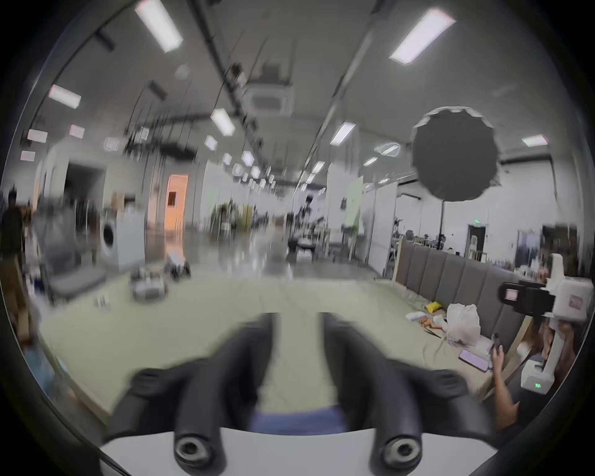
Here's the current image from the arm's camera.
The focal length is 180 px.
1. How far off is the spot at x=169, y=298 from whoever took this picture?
Somewhere near 0.68 m.
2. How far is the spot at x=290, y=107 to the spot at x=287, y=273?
About 3.31 m.
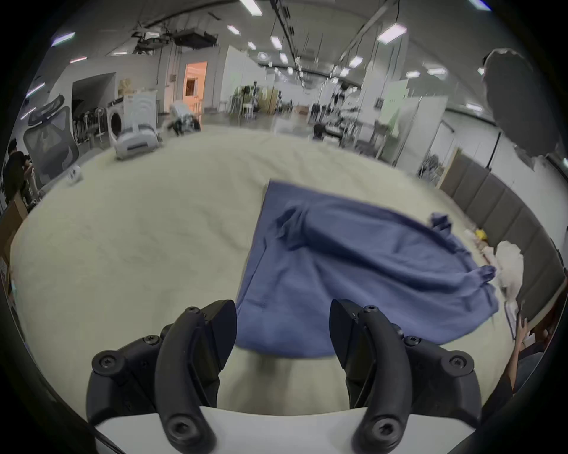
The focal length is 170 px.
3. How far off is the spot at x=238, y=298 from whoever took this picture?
Somewhere near 0.15 m.
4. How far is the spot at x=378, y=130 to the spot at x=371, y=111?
About 2.03 m.
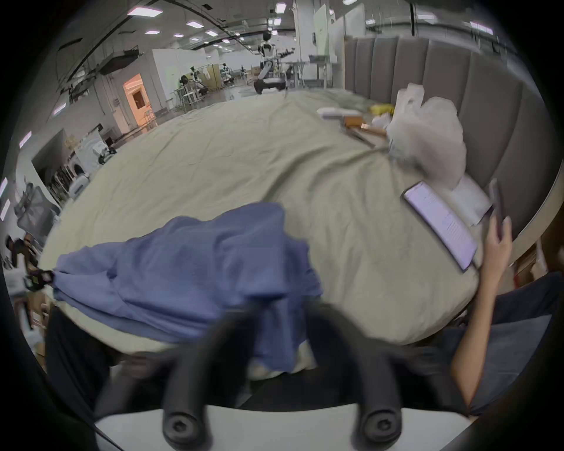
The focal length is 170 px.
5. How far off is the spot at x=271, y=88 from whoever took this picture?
Somewhere near 2.68 m.
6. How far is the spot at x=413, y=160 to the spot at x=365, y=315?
About 0.31 m.
